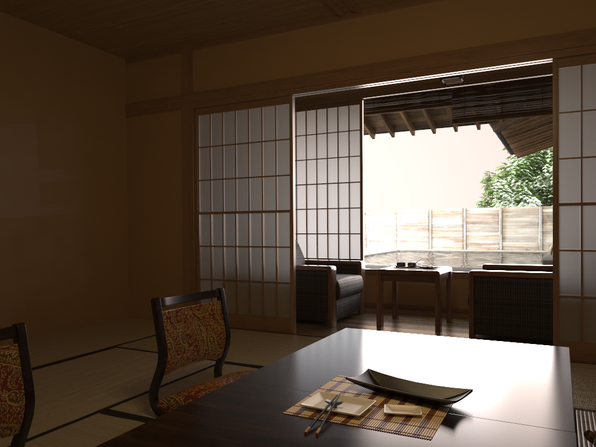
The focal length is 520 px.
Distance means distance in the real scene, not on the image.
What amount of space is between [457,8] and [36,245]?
3.65 metres

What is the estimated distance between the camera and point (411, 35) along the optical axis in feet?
12.2

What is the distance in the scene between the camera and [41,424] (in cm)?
228

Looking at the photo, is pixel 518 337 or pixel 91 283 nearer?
pixel 518 337

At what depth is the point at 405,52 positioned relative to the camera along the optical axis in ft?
12.3

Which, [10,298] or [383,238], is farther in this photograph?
[383,238]

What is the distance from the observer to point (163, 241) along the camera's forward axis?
4801mm

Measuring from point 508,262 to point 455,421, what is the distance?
6.71 meters

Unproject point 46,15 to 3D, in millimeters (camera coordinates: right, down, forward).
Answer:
(-1926, -1671, 3947)

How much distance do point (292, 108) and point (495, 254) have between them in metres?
6.55

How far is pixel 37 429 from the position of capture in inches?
87.6

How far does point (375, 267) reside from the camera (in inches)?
247

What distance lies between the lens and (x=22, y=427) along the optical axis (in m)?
1.71

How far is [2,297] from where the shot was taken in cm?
388

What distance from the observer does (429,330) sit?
4.30m

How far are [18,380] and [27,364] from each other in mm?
54

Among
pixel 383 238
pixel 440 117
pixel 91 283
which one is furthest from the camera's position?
pixel 383 238

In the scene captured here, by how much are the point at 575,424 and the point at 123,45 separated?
441cm

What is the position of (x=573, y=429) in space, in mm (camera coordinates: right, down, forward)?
(680, 483, 1276)

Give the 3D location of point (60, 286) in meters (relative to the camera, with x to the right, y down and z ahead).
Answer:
(-2.00, 0.44, 4.33)

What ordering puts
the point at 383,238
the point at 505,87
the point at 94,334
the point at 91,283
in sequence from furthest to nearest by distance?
the point at 383,238 > the point at 505,87 > the point at 91,283 > the point at 94,334

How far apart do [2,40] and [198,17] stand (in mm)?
1477
